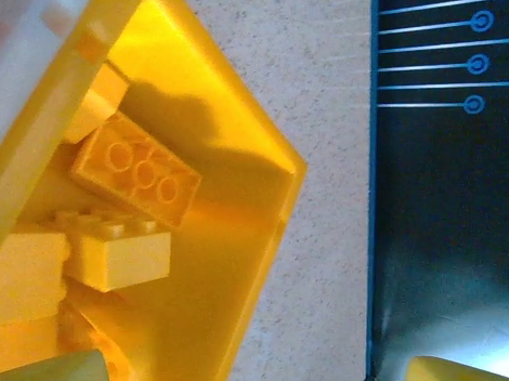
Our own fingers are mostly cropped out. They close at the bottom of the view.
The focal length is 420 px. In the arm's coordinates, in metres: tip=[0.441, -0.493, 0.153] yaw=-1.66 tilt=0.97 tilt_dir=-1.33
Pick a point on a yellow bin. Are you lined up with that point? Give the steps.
Yellow bin: pixel (227, 319)
Going straight down, the gripper lands at: (31, 281)
Error right in the image ≈ 0.059 m
Error up in the image ≈ -0.025 m
Image right, in the arm's axes = (cos(yaw), sin(yaw)) = (cos(-1.66), sin(-1.66)) = (-0.089, -0.996)
Image up, in the arm's axes = (-sin(yaw), cos(yaw)) = (0.996, -0.089)
Move = error right × image right + error up × image up = 0.059 × (-0.089, -0.996) + (-0.025) × (0.996, -0.089) = (-0.030, -0.057) m
New position = tip + move = (0.441, -0.493) + (-0.030, -0.057) = (0.411, -0.550) m
Length of the move = √((-0.030)² + (-0.057)²) = 0.064 m
Lined up (within 0.02 m)? 0.064 ≥ 0.02, so no
